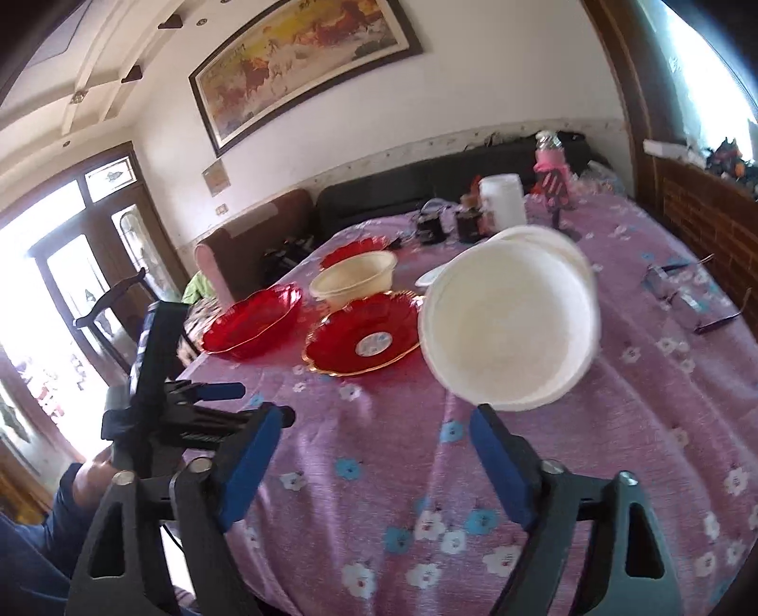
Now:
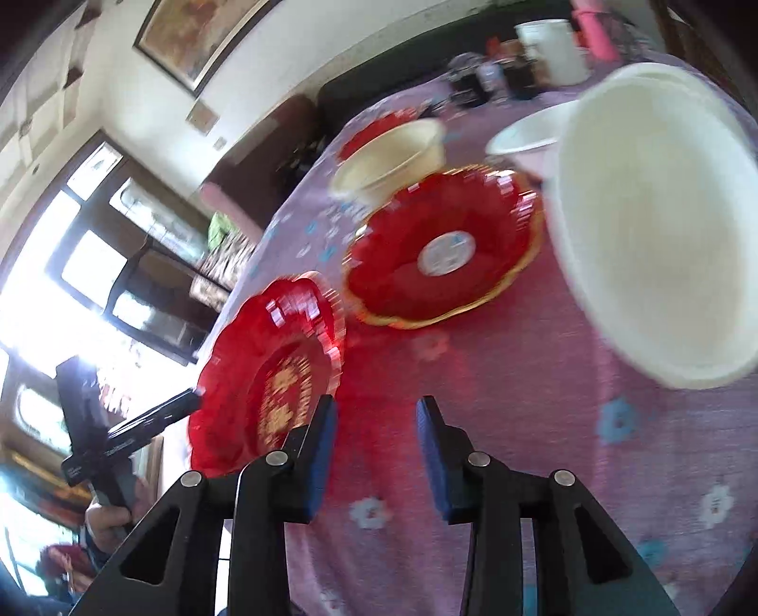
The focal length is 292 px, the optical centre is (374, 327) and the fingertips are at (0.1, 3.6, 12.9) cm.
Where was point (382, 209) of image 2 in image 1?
[340, 310]
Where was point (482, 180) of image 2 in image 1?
[408, 301]
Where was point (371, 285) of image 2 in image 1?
[320, 353]
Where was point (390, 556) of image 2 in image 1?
[302, 506]
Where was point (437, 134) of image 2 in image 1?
[391, 264]
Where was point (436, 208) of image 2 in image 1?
[374, 316]
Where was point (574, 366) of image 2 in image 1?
[433, 402]
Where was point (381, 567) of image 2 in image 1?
[294, 514]
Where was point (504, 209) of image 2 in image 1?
[415, 321]
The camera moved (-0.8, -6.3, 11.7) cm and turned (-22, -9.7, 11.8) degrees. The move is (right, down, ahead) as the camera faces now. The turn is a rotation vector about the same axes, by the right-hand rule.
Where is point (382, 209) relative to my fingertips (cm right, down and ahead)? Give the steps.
In image 1: (340, 310)
Lens distortion: too large to triangulate
Depth ≈ 25.3 cm
Right of the camera ≈ 0.7 cm
Down from the camera ≈ -10.9 cm
Offset = (right, down, depth) - fingertips = (0.7, -10.9, 25.3) - (0.1, 3.6, 12.9) = (0.6, -14.5, 12.4) cm
Is that point where the fingertips would close? no
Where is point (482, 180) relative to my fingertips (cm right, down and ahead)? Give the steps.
In image 1: (408, 301)
Lens distortion: too large to triangulate
Depth ≈ 20.2 cm
Right of the camera ≈ 8.7 cm
Down from the camera ≈ -11.9 cm
Offset = (right, down, depth) - fingertips = (8.7, -11.9, 20.2) - (0.1, 3.6, 12.9) = (8.6, -15.5, 7.3) cm
Is that point where the fingertips would close? no
